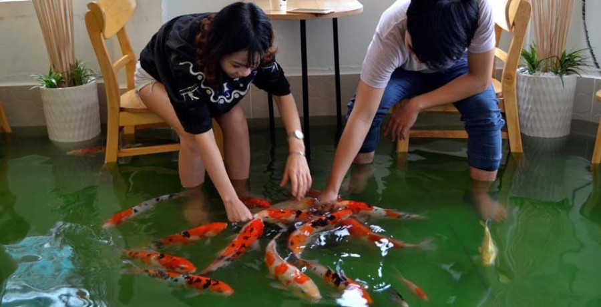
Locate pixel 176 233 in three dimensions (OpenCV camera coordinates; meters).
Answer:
(-0.48, 0.31, 2.46)

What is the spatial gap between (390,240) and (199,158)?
0.96 m

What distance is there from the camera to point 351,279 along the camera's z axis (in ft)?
6.93

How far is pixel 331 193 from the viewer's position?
2547mm

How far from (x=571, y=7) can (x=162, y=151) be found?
2.32 meters

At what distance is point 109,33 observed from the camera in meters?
3.07

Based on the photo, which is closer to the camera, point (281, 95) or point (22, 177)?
point (281, 95)

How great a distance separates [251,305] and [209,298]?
139 mm

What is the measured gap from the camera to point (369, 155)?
3154 millimetres

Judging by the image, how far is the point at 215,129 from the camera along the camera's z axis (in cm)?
298

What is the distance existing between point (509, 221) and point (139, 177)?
67.7 inches

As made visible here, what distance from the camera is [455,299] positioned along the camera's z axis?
2.01m

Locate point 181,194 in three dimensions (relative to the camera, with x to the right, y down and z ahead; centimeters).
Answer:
(-53, 18, 285)

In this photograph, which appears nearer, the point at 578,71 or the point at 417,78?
the point at 417,78

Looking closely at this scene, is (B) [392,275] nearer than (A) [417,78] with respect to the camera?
Yes

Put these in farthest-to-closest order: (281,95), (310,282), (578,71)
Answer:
(578,71) > (281,95) > (310,282)

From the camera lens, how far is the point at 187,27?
2.43m

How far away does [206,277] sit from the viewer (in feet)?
6.97

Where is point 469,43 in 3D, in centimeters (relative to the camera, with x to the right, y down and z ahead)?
(60, -39, 225)

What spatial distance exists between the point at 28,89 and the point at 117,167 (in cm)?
111

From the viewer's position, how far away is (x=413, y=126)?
3.79m

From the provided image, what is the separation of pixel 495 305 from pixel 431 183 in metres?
1.03

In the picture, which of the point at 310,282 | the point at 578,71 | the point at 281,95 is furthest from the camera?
the point at 578,71
